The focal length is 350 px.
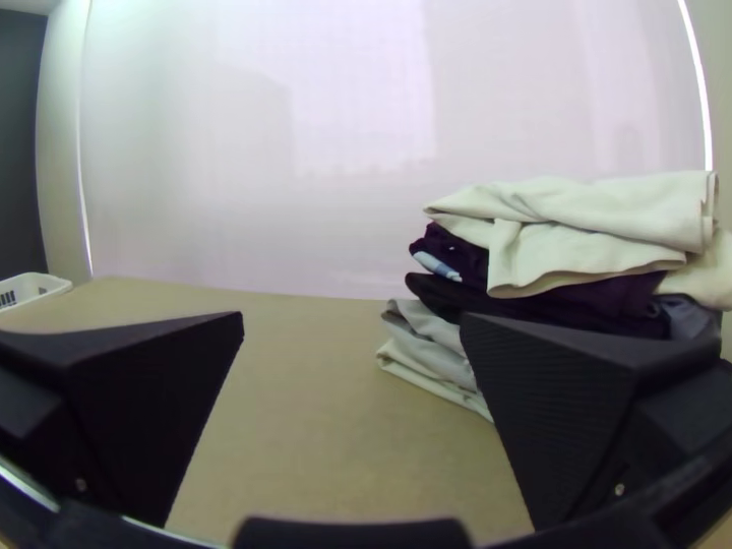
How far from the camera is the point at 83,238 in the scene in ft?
3.363

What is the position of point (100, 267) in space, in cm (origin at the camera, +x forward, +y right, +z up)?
(102.3, -98.2, -0.7)

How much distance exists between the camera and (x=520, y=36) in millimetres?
508

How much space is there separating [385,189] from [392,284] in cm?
19.3

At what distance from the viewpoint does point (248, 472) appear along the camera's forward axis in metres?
0.234

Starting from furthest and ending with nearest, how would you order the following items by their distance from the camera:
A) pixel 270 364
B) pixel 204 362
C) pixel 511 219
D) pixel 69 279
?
pixel 69 279
pixel 270 364
pixel 511 219
pixel 204 362

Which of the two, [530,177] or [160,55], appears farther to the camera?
[160,55]

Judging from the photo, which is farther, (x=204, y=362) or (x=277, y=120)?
(x=277, y=120)

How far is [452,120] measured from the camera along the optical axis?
597mm

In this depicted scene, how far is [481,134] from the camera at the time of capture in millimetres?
591

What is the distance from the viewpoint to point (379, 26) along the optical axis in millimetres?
572

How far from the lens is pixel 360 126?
0.646 meters

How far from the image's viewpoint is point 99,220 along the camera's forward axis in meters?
0.957

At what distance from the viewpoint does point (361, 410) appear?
1.039 ft

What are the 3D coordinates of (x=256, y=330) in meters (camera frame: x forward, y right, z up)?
(0.493, -0.159, -0.085)

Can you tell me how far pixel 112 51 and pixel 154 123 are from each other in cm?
41.7

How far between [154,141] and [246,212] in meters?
0.384

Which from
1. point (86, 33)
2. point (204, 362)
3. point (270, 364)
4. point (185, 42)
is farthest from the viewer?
point (86, 33)

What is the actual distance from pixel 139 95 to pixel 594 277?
1.125 meters

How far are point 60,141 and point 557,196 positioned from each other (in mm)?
1657

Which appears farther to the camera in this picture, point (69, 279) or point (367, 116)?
point (69, 279)

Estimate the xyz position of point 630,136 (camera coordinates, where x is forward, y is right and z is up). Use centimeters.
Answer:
(50.5, 53.2, 25.2)

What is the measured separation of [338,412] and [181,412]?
264mm
